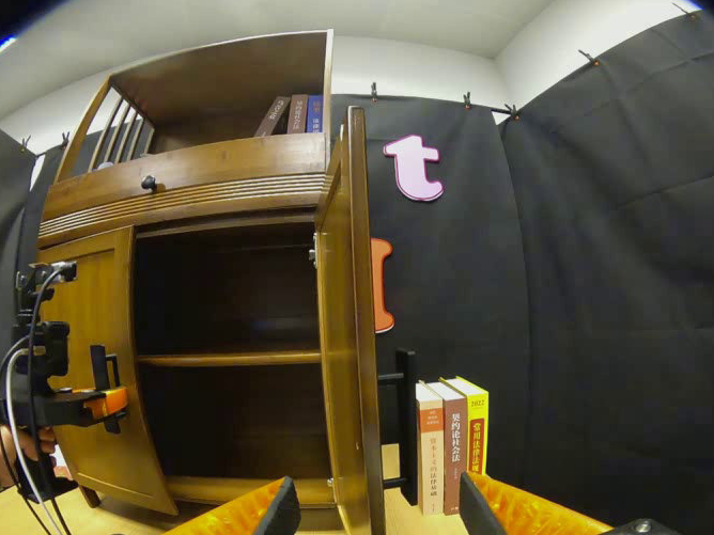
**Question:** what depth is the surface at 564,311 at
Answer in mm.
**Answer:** around 898 millimetres

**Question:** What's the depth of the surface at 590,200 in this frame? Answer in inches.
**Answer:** around 32.5 inches

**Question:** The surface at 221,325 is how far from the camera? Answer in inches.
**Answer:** around 31.6 inches

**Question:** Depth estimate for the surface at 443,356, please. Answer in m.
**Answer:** around 1.003 metres

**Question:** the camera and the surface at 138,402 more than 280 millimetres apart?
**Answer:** yes

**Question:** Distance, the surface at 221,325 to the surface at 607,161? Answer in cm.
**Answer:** around 118.3 centimetres

